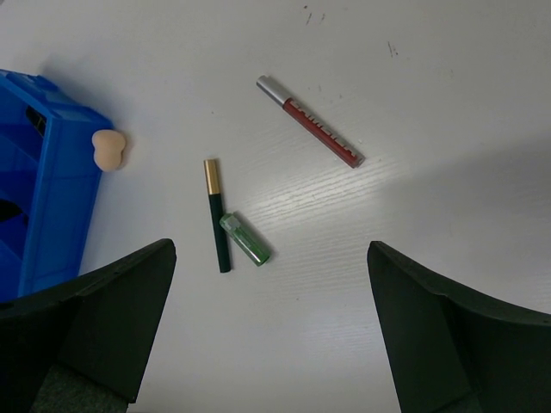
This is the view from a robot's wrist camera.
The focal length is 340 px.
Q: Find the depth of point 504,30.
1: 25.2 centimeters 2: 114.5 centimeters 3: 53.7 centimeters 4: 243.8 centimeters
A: 1
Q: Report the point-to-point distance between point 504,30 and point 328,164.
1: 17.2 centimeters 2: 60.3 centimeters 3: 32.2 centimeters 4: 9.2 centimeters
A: 1
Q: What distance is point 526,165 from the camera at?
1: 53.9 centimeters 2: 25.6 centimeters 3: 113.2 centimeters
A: 2
